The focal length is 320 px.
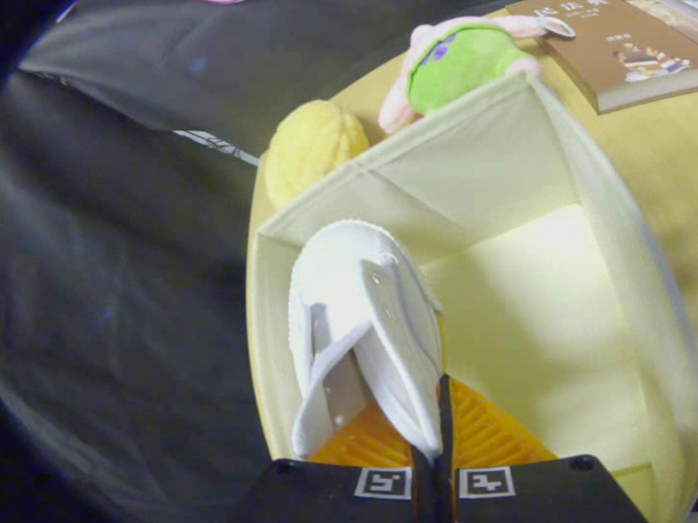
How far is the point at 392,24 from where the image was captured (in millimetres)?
459

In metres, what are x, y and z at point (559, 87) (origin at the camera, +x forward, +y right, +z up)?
(0.240, 0.208, 0.221)

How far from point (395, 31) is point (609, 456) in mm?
791

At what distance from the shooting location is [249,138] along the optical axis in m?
0.754

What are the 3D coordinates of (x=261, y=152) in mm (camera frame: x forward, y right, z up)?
(806, -251, 330)

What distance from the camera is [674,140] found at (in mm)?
150

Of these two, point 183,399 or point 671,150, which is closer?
point 671,150

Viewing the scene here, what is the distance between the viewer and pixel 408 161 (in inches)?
6.32

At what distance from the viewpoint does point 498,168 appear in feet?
0.545

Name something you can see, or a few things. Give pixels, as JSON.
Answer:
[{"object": "box", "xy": [653, 306]}]

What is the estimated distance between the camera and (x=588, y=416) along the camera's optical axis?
166 mm

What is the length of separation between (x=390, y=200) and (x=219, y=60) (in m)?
0.637

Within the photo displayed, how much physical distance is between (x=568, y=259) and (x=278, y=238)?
219 mm

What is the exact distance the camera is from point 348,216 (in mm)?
212

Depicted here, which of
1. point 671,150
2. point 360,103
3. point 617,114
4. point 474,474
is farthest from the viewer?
point 360,103

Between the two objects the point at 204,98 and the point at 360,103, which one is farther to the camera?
the point at 204,98

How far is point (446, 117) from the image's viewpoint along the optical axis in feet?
0.420

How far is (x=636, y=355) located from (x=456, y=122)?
0.220m
